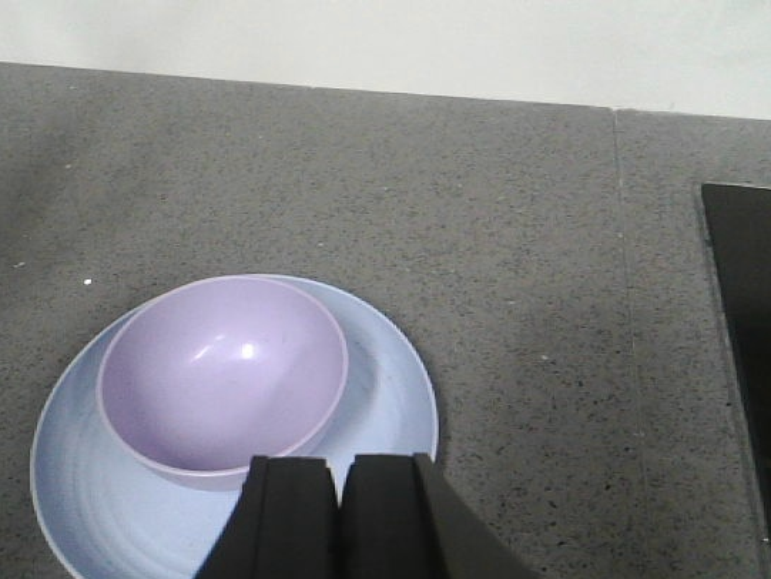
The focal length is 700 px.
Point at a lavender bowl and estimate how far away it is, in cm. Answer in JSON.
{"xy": [227, 371], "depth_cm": 43.1}
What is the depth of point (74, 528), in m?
0.368
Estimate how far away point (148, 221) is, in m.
0.556
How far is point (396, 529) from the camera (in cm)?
9.6
